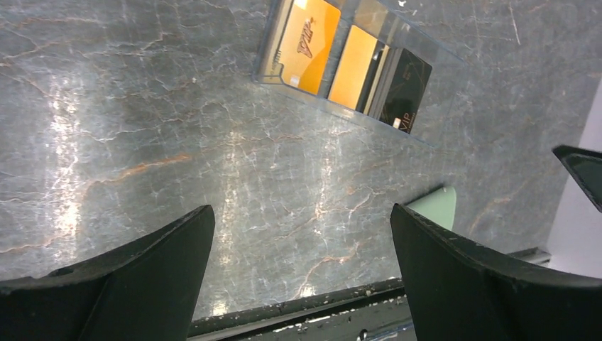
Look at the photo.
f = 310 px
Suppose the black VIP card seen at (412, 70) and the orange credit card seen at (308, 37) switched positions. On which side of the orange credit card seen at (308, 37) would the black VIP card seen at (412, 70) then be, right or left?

left

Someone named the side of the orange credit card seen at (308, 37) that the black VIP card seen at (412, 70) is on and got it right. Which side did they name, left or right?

right

